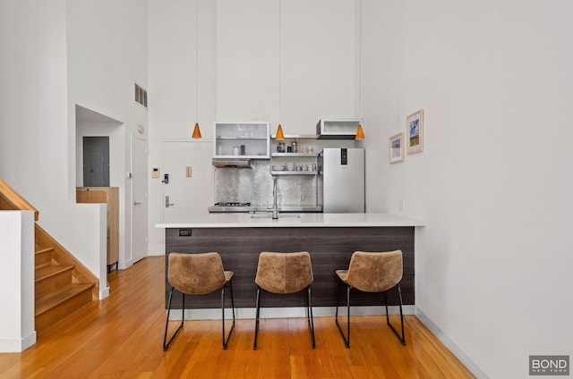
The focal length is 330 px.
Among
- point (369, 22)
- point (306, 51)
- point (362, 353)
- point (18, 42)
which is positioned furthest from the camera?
point (306, 51)

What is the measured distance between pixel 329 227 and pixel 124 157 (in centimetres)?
361

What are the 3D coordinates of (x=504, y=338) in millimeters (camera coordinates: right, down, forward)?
(1312, 897, 1972)

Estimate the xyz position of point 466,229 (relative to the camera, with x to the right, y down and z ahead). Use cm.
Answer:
(130, 29, 238)

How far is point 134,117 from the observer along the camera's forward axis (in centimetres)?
547

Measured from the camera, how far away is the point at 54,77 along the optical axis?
12.3 ft

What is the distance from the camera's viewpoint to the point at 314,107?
5875 mm

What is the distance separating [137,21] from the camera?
5594mm

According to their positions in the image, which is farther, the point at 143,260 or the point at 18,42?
the point at 143,260

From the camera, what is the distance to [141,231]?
5.75 metres

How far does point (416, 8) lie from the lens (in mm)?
3209

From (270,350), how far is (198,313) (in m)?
0.92

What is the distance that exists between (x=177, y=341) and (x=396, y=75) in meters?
3.52

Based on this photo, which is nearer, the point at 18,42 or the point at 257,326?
the point at 257,326

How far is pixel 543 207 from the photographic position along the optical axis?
167 cm

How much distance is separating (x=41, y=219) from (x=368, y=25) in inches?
201

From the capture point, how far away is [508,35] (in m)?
1.94

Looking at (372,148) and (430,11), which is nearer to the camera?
(430,11)

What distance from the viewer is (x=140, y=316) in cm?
325

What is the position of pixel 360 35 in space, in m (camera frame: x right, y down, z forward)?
(1.23, -2.57, 5.46)

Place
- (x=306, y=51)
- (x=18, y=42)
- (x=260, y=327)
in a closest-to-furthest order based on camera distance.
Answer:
(x=260, y=327) < (x=18, y=42) < (x=306, y=51)

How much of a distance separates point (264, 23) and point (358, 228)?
171 inches

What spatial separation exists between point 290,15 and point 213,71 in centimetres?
170
